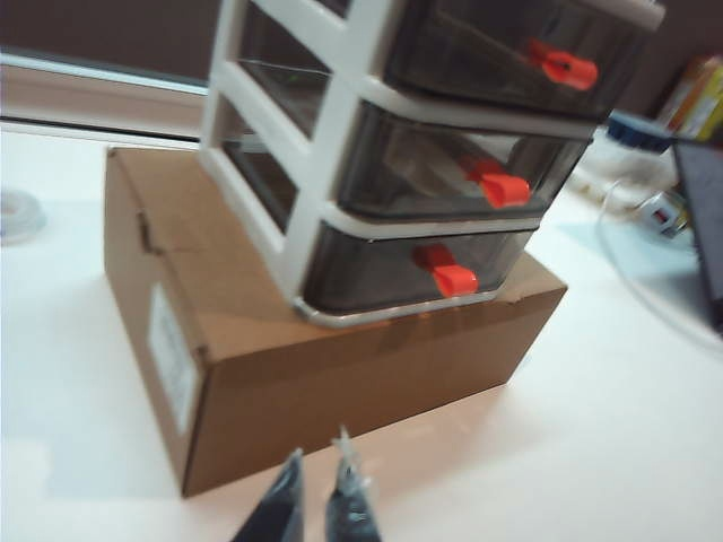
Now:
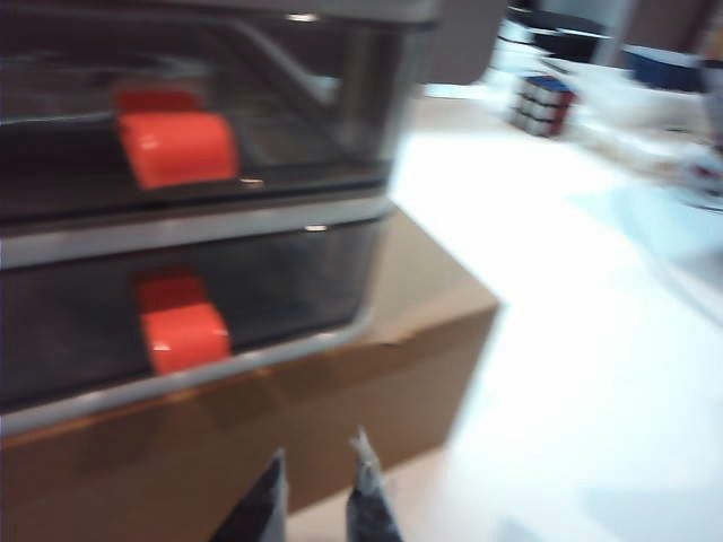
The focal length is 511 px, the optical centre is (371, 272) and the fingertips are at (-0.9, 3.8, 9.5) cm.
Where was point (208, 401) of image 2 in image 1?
[433, 321]
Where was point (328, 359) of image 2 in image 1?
[483, 307]
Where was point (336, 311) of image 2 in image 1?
[491, 279]
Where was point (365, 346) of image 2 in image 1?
[500, 302]
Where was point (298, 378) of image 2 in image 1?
[468, 316]
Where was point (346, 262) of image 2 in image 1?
[493, 252]
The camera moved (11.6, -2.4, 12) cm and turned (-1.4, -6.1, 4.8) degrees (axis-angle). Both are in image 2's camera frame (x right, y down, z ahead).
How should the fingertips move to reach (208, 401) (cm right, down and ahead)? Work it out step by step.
Same point in image 1: (433, 321)
Lens distortion: small
Corrected for the turn = (433, 321) rotated by (1.4, 6.1, -4.8) degrees = (492, 301)
Parallax in x = 492 - 208 = 284 px
Pixels from centre = 492 - 371 = 121 px
Depth = (focal length * move right - pixels from centre * move ahead) / parallax = (511 * 11.6 - 121 * 12) / 284 = (5927.6 - 1452) / 284 = 4475.6 / 284 = 15.8 cm
Right of the camera = (x - centre x) * depth / focal length = (208 - 371) * 15.8 / 511 = -5.0 cm
Down from the camera = (y - centre y) * depth / focal length = (401 - 272) * 15.8 / 511 = 4.0 cm
From the fingertips = (right, down, depth) - fingertips = (-5.0, 4.0, 15.8) - (-0.9, 3.8, 9.5) = (-4.1, 0.2, 6.3) cm
Would closing now pinch that exact spot? no
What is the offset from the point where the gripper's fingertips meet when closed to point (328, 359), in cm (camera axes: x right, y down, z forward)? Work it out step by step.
Same point in image 1: (483, 307)
Lens distortion: small
Corrected for the turn = (483, 307) rotated by (1.4, 6.1, -4.8) degrees = (543, 283)
Parallax in x = 543 - 328 = 215 px
Pixels from centre = 543 - 371 = 172 px
Depth = (focal length * move right - pixels from centre * move ahead) / parallax = (511 * 11.6 - 172 * 12) / 215 = (5927.6 - 2064) / 215 = 3863.6 / 215 = 18.0 cm
Right of the camera = (x - centre x) * depth / focal length = (328 - 371) * 18.0 / 511 = -1.5 cm
Down from the camera = (y - centre y) * depth / focal length = (359 - 272) * 18.0 / 511 = 3.1 cm
From the fingertips = (right, down, depth) - fingertips = (-1.5, 3.1, 18.0) - (-0.9, 3.8, 9.5) = (-0.6, -0.7, 8.5) cm
Would closing now pinch that exact spot? no
